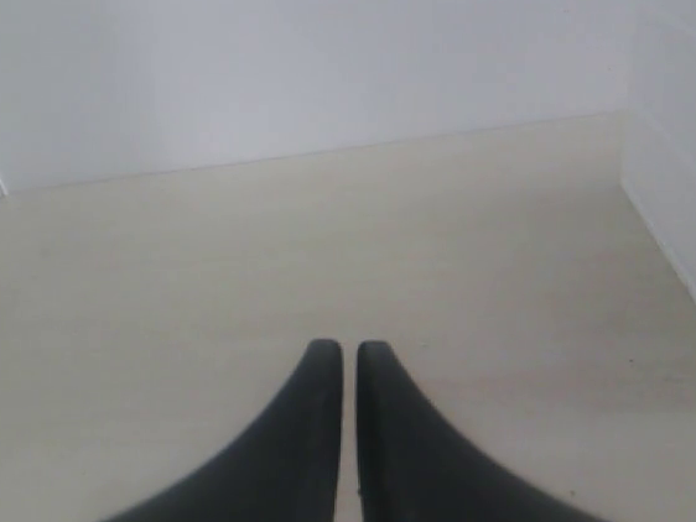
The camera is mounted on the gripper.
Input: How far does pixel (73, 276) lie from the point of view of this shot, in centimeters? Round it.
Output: 46 centimeters
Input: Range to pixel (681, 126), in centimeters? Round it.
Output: 34 centimeters
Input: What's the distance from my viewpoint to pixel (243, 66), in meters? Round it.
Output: 0.52 meters
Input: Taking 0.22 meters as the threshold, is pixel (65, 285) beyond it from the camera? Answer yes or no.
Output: yes
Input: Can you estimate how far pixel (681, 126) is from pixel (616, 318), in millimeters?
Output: 115 millimeters
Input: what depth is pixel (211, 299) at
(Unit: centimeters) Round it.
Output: 41 centimeters
